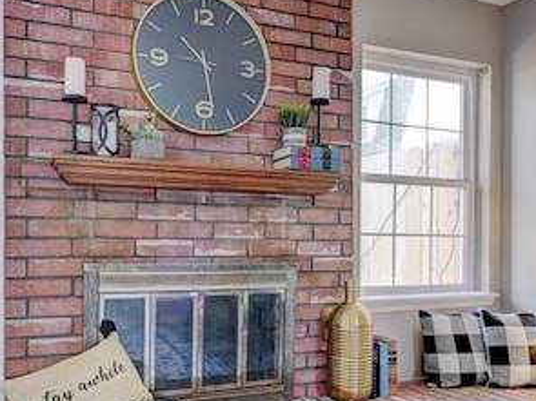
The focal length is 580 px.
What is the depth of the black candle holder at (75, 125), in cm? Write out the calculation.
Endpoints: (76, 94), (71, 153)
Actual size: about 23.1 cm
Size in pixels = sqrt((76 - 71)^2 + (153 - 94)^2) = 59 px
Distance from the camera = focal length * actual size / size in pixels = 580 * 23.1 / 59 = 227.1 cm
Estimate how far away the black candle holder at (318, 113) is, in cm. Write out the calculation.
Endpoints: (319, 95), (319, 145)
Actual size: about 23.6 cm
Size in pixels = 145 - 95 = 50 px
Distance from the camera = focal length * actual size / size in pixels = 580 * 23.6 / 50 = 273.8 cm
